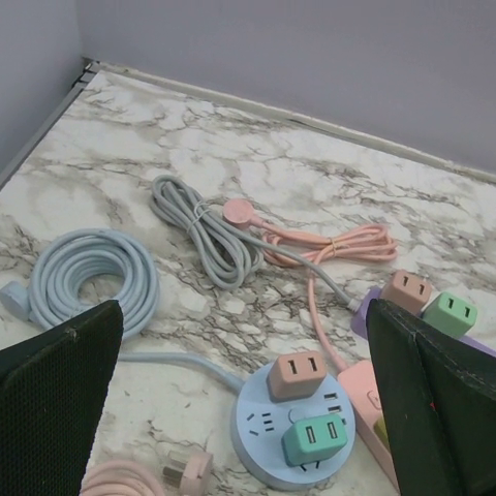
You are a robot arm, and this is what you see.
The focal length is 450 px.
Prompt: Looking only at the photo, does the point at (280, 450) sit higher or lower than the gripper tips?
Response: Lower.

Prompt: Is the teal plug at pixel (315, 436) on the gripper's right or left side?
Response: Right.

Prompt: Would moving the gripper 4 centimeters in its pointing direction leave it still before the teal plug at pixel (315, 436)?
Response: Nope.

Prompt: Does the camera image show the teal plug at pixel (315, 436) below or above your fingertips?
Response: Below.

